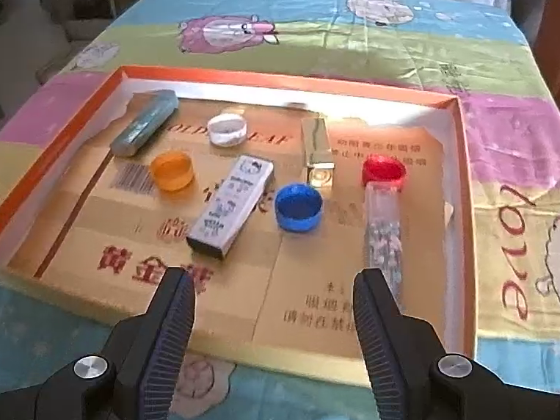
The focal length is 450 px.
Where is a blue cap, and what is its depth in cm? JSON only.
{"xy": [295, 204], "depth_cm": 29.0}
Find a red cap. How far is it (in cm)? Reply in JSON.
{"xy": [381, 167], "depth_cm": 31.1}
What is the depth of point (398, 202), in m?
0.296
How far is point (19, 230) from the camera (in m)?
0.282
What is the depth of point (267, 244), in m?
0.277
